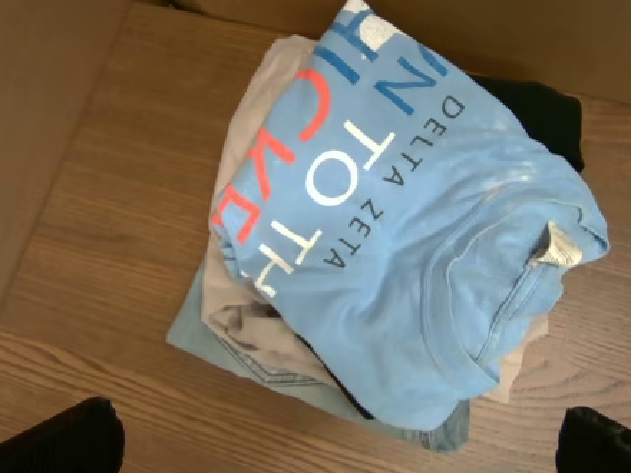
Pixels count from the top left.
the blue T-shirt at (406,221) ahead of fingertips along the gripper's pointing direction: 0.22 m
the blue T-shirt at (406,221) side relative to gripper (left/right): Right
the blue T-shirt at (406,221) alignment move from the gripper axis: Right 0.05 m, then down 0.04 m
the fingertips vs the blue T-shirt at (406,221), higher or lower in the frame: Lower
